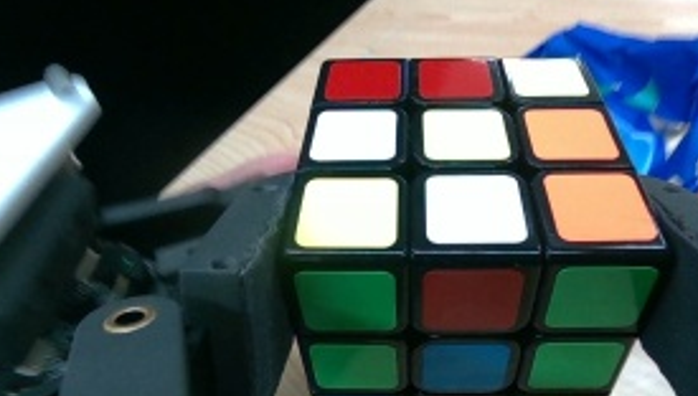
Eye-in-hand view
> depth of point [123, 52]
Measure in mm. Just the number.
959
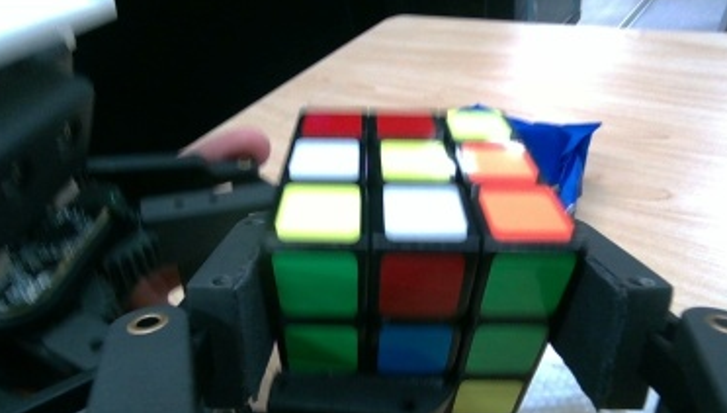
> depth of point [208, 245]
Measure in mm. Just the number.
133
